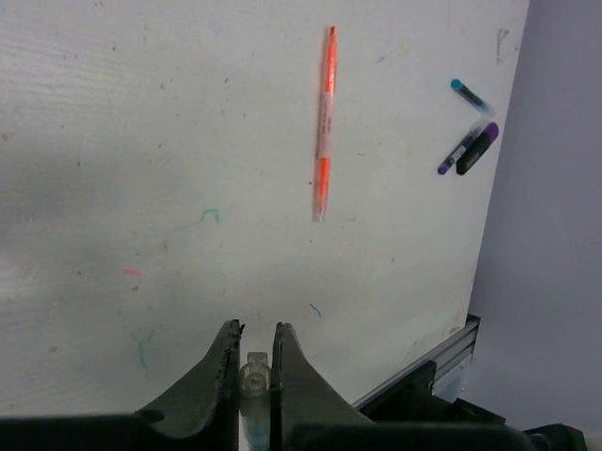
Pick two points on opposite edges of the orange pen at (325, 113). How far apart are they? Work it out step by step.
Physical span ~ 14.6 cm
Endpoints: (319, 221), (331, 27)
Span in pixels = sqrt((331 - 319)**2 + (221 - 27)**2) = 194 px
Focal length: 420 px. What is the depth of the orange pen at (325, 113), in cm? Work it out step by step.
Depth = focal length * physical span / span in pixels = 420 * 14.6 / 194 = 31.6 cm
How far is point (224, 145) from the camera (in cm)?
25.8
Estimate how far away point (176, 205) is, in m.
0.243
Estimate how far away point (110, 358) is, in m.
0.234
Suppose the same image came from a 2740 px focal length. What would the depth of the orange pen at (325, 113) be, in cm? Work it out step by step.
Depth = focal length * physical span / span in pixels = 2740 * 14.6 / 194 = 206.2 cm
